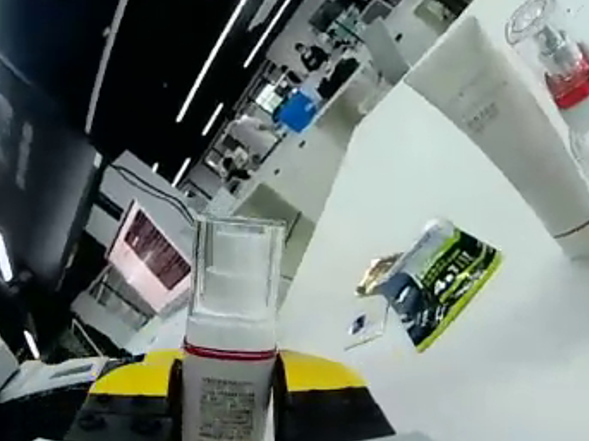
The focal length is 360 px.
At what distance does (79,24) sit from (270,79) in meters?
3.48

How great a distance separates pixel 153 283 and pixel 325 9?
532.0 cm

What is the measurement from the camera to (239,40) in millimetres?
5222

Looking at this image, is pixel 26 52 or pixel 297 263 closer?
pixel 26 52

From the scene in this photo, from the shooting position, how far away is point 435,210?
46.5 centimetres

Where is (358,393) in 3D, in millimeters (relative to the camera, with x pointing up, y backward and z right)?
(-46, -88, 18)

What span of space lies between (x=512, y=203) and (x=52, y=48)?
10.548ft

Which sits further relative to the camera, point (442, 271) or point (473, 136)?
point (442, 271)

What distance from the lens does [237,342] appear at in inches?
3.98

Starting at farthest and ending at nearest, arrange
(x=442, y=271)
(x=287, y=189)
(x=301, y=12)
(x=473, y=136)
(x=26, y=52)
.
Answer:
(x=301, y=12)
(x=287, y=189)
(x=26, y=52)
(x=442, y=271)
(x=473, y=136)

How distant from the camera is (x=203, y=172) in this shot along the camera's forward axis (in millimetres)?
5601

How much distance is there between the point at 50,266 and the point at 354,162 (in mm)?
882

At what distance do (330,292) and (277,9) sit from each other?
5.59m

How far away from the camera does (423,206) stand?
1.638 feet

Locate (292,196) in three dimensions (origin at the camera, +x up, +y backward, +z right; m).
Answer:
(0.215, -3.271, -0.015)

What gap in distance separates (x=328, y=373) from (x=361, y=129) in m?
1.12

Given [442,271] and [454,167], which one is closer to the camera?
[442,271]

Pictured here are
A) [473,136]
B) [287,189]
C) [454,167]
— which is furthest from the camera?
[287,189]

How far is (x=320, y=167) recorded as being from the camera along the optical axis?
9.728 ft

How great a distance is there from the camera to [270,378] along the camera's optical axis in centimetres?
10.5

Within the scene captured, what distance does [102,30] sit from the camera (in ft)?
8.58

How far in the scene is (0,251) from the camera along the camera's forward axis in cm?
295.5

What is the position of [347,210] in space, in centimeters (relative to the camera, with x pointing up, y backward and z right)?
(2.1, -78.5, 11.6)
